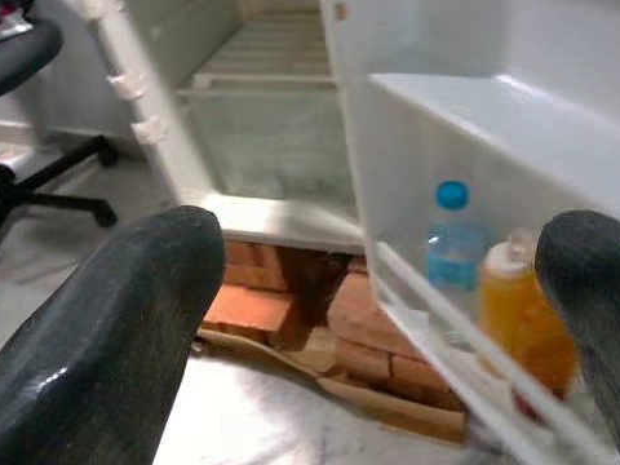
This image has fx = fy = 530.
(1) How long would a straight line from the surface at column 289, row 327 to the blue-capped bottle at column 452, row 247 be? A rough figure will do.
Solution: My estimate is 55 cm.
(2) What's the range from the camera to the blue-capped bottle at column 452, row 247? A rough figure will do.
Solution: Roughly 53 cm.
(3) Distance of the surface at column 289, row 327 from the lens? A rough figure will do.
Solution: It's roughly 102 cm from the lens.
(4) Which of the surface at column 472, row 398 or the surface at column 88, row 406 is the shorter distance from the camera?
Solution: It's the surface at column 88, row 406.
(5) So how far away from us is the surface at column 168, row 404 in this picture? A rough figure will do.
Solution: I'd say 9 cm.
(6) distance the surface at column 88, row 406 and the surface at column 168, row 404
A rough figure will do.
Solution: Around 3 cm.
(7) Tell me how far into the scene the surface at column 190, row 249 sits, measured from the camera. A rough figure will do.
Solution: Looks like 9 cm.
